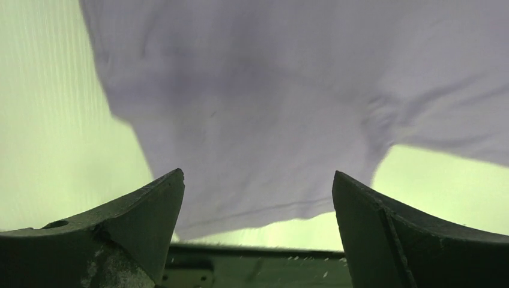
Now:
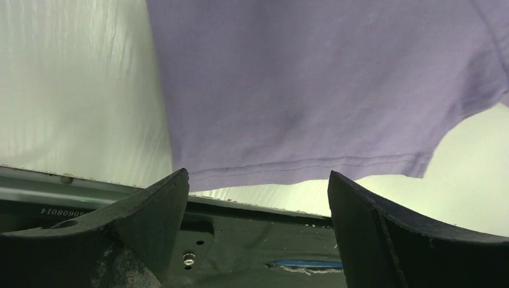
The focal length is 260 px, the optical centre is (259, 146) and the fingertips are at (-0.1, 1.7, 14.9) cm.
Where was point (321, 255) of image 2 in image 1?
[315, 283]
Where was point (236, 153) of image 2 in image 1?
[211, 210]
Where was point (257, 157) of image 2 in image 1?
[228, 210]
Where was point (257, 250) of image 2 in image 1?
[256, 283]
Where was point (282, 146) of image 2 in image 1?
[243, 201]
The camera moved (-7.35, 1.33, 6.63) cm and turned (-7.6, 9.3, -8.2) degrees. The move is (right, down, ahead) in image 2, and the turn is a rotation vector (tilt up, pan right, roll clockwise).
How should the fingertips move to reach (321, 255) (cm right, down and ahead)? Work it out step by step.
In image 1: (315, 283)
Lens distortion: small
Corrected for the turn = (315, 283) rotated by (7.6, -9.3, 8.2) degrees = (254, 243)
Shift in x = 254 - 321 = -67 px
Pixels from centre = 254 - 259 = -5 px
Depth = (focal length * move right - pixels from centre * move ahead) / shift = (260 * (-7.35) - (-5) * 6.63) / (-67) = (-1911 - (-33.15)) / (-67) = -1877.85 / (-67) = 28.0 cm
Right of the camera ≈ 6.8 cm
Down from the camera ≈ 11.9 cm
From the fingertips = (right, down, depth) - fingertips = (6.8, 11.9, 28.0) - (-0.1, 1.7, 14.9) = (6.9, 10.2, 13.1) cm
Between the fingers? no
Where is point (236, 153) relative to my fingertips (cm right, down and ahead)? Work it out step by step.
In image 1: (211, 210)
Lens distortion: small
Corrected for the turn = (211, 210) rotated by (7.6, -9.3, 8.2) degrees = (161, 166)
Shift in x = 161 - 236 = -75 px
Pixels from centre = 161 - 259 = -98 px
Depth = (focal length * move right - pixels from centre * move ahead) / shift = (260 * (-7.35) - (-98) * 6.63) / (-75) = (-1911 - (-649.74)) / (-75) = -1261.26 / (-75) = 16.8 cm
Right of the camera = (x - centre x) * depth / focal length = (236 - 259) * 16.8 / 260 = -1.5 cm
Down from the camera = (y - centre y) * depth / focal length = (153 - 146) * 16.8 / 260 = 0.5 cm
From the fingertips = (right, down, depth) - fingertips = (-1.5, 0.5, 16.8) - (-0.1, 1.7, 14.9) = (-1.4, -1.2, 1.9) cm
Between the fingers? no
